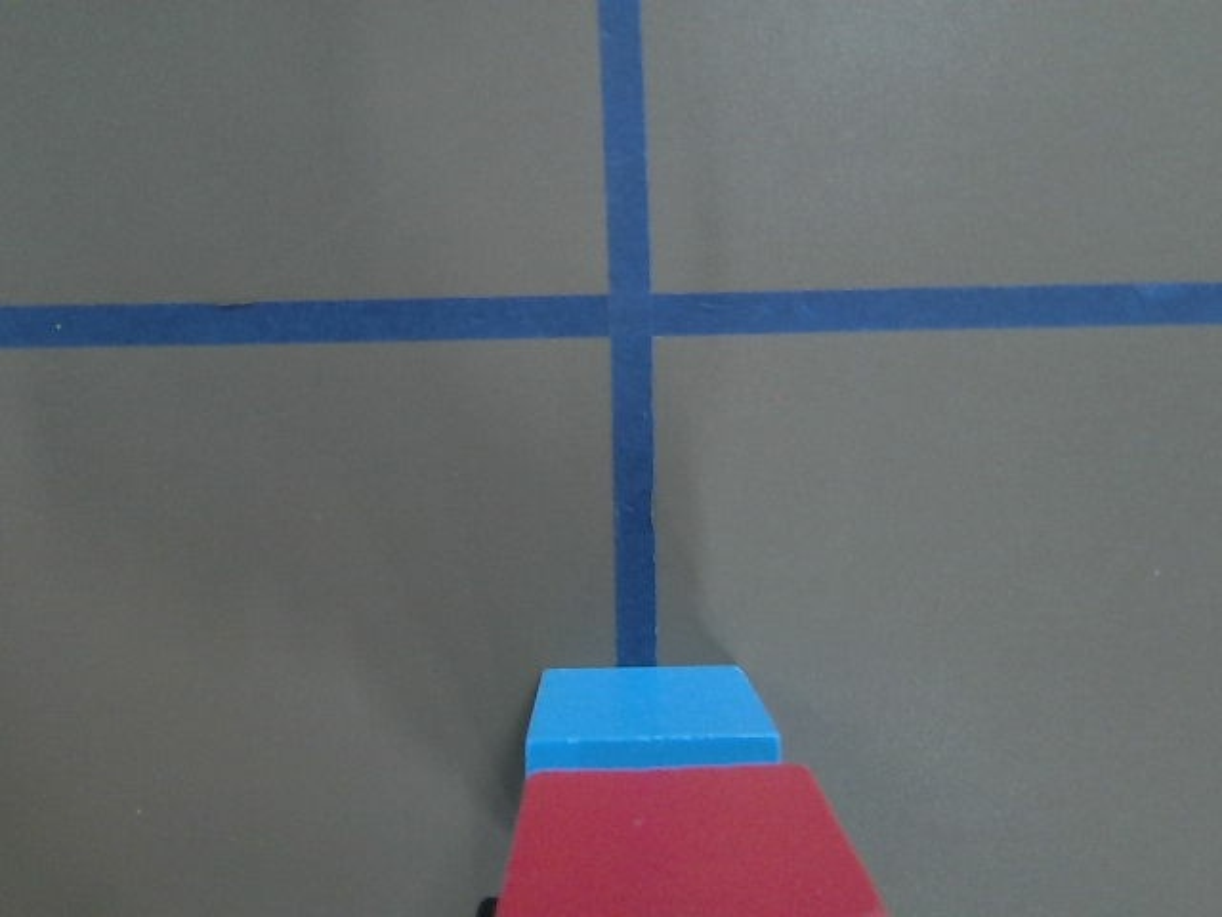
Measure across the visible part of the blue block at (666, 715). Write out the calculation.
Real size ≈ 4.8 cm
Opposite edges: (530, 724), (767, 710)
Size in the image = sqrt((767 - 530)^2 + (724 - 710)^2) = 237 px
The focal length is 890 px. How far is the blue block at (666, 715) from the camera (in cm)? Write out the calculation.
Distance = focal length * real size / size in the image = 890 * 4.8 / 237 = 18.0 cm
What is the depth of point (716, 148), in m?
0.21
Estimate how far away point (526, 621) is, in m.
0.22
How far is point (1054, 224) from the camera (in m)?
0.21
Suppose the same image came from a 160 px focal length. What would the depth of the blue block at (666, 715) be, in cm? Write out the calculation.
Distance = focal length * real size / size in the image = 160 * 4.8 / 237 = 3.2 cm
